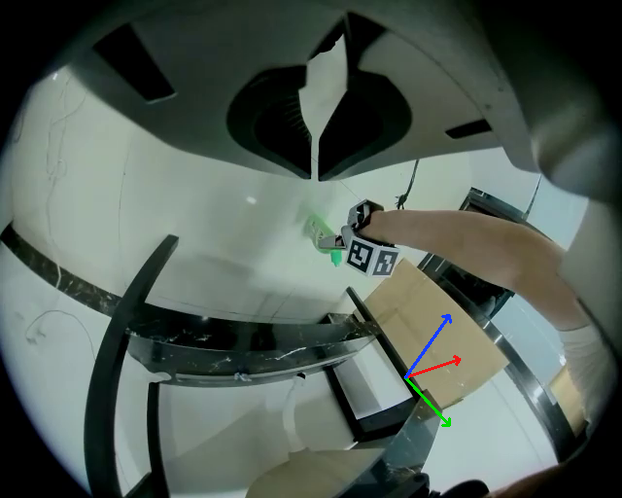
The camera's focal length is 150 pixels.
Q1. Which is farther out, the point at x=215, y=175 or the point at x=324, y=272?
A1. point at x=324, y=272

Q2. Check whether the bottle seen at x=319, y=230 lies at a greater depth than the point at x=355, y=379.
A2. No

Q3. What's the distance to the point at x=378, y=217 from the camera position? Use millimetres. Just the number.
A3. 270

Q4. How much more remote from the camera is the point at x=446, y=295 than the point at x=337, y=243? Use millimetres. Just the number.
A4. 352

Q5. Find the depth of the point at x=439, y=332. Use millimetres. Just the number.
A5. 653

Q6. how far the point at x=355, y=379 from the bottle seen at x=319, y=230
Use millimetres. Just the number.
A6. 886

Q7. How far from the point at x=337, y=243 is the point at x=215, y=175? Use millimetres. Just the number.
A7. 402

